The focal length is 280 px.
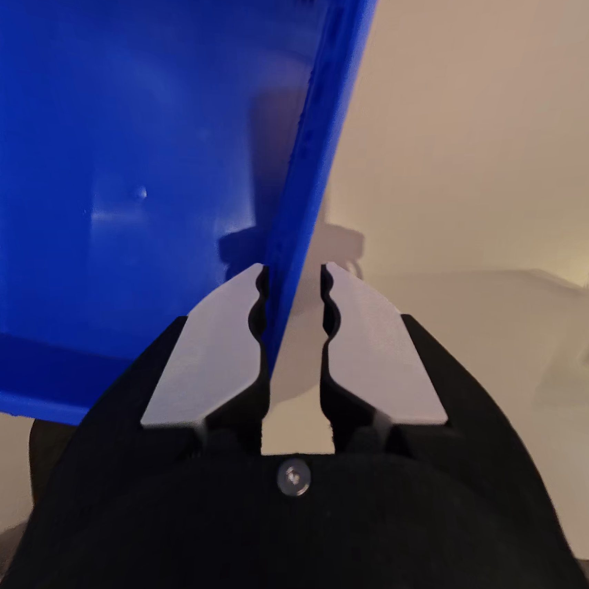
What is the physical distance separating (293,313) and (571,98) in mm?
230

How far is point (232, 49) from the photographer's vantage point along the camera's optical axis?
0.515 feet

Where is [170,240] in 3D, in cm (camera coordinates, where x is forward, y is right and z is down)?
(19.3, -8.6, -3.8)

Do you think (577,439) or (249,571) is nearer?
(249,571)

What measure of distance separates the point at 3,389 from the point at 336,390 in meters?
0.223

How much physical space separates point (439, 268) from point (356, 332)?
148 millimetres

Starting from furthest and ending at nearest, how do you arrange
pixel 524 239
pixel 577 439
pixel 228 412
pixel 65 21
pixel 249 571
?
pixel 577 439 > pixel 524 239 > pixel 65 21 > pixel 228 412 > pixel 249 571

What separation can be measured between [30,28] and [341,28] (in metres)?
0.180

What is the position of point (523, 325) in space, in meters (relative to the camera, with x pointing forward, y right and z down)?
(0.221, 0.183, 0.024)

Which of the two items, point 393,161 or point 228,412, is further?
point 393,161

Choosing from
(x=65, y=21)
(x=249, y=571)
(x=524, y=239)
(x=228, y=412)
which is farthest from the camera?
(x=524, y=239)

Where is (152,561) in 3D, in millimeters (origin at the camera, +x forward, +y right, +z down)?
(43, -21, 39)

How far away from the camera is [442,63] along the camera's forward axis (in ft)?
0.534

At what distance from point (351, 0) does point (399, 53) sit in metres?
0.086

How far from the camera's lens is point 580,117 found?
173 mm

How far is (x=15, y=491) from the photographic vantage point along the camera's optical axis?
0.868 ft

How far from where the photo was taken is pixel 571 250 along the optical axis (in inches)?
7.94

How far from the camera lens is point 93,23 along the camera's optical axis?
0.152 metres

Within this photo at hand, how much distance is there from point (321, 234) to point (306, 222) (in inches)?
3.58

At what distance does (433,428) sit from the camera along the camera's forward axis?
0.063 metres

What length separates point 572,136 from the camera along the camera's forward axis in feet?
0.581

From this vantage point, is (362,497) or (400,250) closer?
(362,497)

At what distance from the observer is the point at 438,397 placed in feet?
0.227
